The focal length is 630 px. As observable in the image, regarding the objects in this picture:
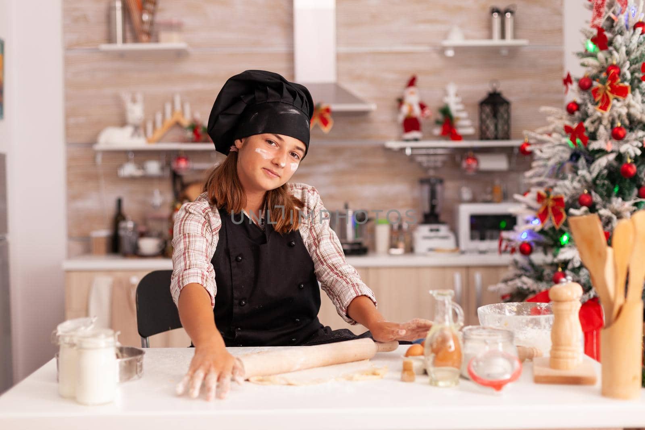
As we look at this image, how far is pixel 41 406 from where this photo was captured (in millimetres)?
1004

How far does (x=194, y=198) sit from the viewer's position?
12.2 feet

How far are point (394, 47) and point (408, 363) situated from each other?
2.96 m

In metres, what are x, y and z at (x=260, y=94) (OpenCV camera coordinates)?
(-0.17, -0.32, 1.67)

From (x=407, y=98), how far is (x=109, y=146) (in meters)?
1.75

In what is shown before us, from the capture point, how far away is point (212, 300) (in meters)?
1.49

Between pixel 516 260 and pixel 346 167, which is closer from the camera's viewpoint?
pixel 516 260

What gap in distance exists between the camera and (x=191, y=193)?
366 cm

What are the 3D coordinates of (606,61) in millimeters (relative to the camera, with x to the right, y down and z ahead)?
(1153, -625, 2543)

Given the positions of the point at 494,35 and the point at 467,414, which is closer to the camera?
the point at 467,414

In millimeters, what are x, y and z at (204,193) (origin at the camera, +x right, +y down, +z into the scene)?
(-334, -62, 1770)

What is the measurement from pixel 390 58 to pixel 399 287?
1.41m

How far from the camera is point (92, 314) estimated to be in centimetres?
324

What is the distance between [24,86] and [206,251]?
271 cm

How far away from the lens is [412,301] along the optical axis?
3.33 metres

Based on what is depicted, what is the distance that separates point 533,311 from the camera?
4.29 feet

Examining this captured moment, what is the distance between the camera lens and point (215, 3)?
3.77 m

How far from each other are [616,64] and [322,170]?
182cm

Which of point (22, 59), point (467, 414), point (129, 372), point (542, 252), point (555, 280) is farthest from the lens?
point (22, 59)

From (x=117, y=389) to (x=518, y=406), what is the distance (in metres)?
0.67

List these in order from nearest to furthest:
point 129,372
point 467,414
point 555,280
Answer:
point 467,414
point 129,372
point 555,280

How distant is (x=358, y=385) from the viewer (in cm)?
110

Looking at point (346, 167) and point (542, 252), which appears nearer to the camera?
point (542, 252)
